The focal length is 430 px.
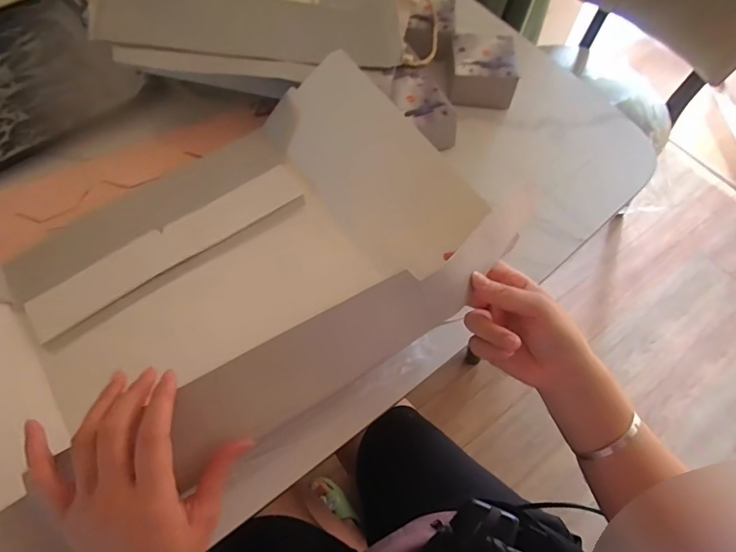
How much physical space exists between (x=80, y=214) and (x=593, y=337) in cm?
121.2

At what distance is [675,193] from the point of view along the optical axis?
1519 mm

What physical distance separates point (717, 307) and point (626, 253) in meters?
0.288

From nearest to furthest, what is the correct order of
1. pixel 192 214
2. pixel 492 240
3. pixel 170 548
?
pixel 170 548
pixel 492 240
pixel 192 214

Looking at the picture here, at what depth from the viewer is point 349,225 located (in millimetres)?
467

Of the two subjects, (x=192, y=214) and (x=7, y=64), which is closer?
(x=192, y=214)

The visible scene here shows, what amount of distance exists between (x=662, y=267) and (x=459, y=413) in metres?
0.750

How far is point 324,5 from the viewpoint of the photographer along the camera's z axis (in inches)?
21.82

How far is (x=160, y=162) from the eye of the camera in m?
0.520

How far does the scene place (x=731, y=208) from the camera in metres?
1.385

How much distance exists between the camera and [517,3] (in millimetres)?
1403

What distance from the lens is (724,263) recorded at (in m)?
1.285

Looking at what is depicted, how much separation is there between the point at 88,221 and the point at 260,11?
12.72 inches

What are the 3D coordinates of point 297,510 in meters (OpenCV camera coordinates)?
(-0.108, 0.357, 0.643)

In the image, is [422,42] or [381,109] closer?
[381,109]

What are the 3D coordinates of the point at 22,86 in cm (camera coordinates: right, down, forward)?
(-46.8, -25.5, 59.5)

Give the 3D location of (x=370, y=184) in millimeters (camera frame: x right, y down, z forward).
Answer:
(2, -98, 470)

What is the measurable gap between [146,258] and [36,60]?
403 millimetres

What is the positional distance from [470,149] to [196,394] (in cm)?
44.9

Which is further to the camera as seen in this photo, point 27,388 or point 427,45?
point 427,45

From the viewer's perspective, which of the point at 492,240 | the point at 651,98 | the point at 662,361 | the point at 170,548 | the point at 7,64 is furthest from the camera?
the point at 662,361

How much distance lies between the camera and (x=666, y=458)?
1.162 ft

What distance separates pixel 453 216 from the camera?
0.453 metres
